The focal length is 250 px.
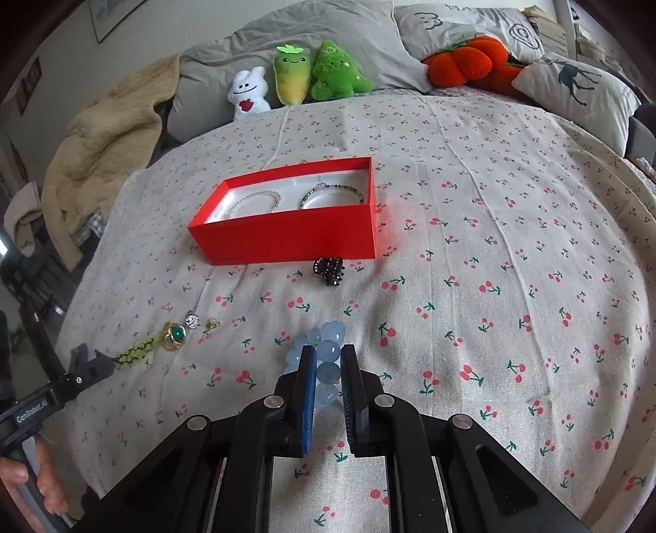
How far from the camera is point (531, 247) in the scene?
7.15 inches

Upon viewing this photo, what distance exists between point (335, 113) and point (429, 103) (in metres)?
0.20

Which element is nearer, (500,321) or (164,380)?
(500,321)

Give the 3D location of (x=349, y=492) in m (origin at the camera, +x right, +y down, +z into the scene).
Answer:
(0.011, 0.111, 0.105)

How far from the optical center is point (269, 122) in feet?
1.43

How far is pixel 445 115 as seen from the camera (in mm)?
355

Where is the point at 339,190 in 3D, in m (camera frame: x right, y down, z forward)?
(0.010, -0.096, 0.234)

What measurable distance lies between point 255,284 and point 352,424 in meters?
0.18

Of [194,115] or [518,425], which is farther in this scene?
[194,115]

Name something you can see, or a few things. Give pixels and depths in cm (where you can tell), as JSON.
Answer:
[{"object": "beige blanket", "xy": [102, 144]}, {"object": "green-stone ring", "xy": [175, 335]}, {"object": "blue beaded bracelet", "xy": [324, 348]}, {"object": "open red box", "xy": [294, 213], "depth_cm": 19.0}]

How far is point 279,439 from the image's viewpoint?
0.07m

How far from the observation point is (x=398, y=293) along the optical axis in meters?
0.19

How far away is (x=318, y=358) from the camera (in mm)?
117

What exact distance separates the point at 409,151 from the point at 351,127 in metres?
0.12

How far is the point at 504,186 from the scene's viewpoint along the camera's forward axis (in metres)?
0.24

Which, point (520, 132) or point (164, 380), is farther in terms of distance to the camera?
point (520, 132)

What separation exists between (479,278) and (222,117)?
848 millimetres

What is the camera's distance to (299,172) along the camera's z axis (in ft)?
0.83
